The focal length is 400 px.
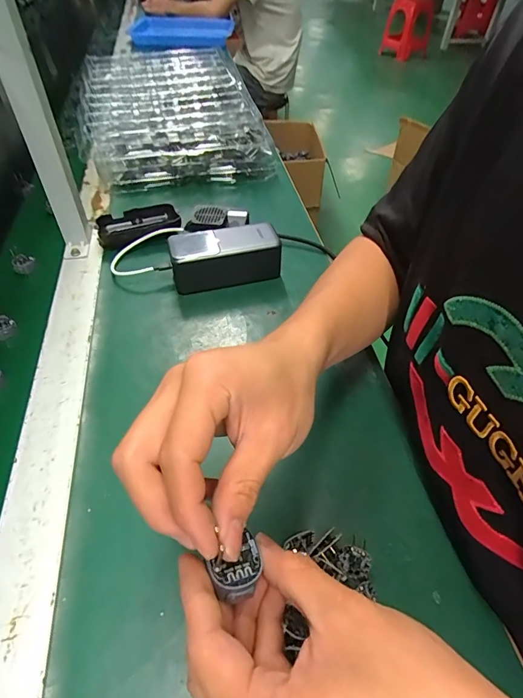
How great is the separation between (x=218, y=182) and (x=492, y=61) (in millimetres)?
486

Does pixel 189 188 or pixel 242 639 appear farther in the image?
pixel 189 188

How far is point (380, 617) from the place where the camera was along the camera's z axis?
0.500 feet

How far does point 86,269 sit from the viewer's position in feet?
1.670

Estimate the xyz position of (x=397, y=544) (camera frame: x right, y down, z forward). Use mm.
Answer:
(103, 147, 305)

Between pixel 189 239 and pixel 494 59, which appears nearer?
pixel 494 59

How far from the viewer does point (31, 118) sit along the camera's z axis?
0.498 metres

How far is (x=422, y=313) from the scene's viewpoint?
0.299 meters

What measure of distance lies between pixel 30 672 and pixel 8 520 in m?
0.103

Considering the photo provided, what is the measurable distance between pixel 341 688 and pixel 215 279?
1.348 feet

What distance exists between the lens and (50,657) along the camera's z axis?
0.830 ft

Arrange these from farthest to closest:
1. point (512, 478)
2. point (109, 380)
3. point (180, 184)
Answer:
point (180, 184), point (109, 380), point (512, 478)

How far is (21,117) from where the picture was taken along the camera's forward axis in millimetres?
480

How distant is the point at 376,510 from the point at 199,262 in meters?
0.312

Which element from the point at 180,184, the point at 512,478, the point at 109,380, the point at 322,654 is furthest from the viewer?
the point at 180,184

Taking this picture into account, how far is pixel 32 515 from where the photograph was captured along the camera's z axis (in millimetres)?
312

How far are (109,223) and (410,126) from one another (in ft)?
5.476

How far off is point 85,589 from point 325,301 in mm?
261

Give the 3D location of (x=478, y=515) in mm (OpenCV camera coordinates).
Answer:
(144, 110, 268)

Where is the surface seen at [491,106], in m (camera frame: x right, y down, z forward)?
(0.132, -0.139, 0.232)

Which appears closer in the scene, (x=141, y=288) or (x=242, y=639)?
(x=242, y=639)

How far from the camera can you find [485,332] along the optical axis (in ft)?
0.781

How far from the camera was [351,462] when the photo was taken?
1.146 ft
